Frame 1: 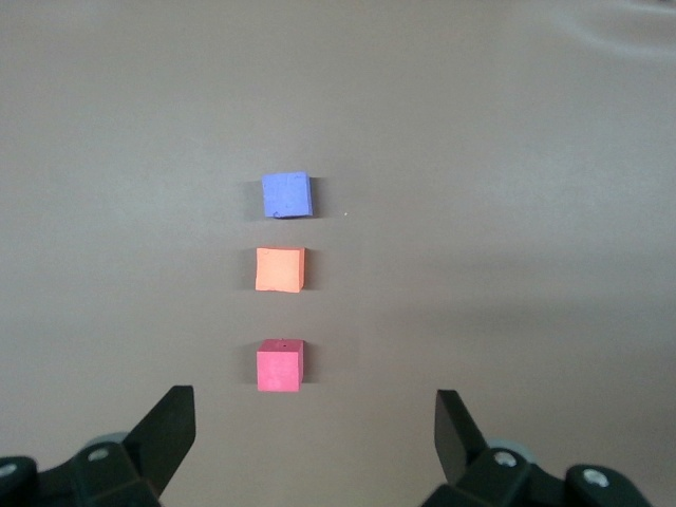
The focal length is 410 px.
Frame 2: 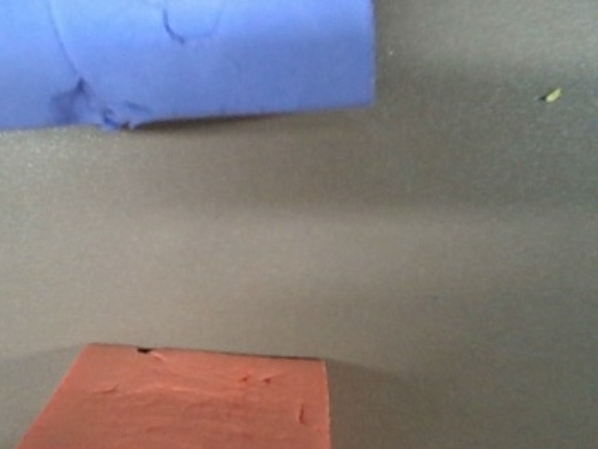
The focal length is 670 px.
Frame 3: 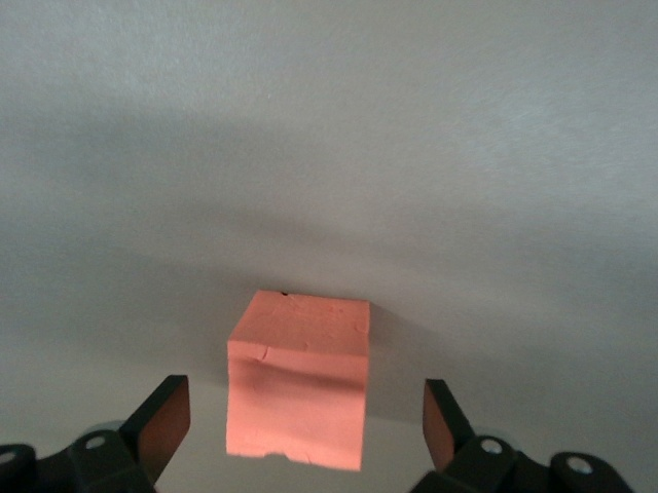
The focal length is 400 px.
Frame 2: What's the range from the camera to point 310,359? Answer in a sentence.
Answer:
I'd say 17.1 centimeters.
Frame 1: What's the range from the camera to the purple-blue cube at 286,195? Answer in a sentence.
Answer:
It's roughly 56.1 centimeters from the lens.
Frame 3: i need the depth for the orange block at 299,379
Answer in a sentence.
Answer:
I'd estimate 16.8 centimeters.
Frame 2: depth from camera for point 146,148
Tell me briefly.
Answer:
Somewhere near 15.9 centimeters.
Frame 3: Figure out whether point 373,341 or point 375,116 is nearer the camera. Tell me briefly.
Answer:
Point 375,116, I think.
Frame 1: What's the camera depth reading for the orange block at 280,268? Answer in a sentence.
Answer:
The depth is 56.4 centimeters.
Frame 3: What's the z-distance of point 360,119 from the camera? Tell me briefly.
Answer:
Around 19.2 centimeters.
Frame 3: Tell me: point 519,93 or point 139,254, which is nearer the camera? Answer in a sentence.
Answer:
It looks like point 519,93 is nearer.
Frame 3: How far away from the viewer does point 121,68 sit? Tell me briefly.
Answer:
Roughly 19.5 centimeters.
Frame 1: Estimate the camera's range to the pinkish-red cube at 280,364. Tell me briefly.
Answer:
Around 58.2 centimeters.
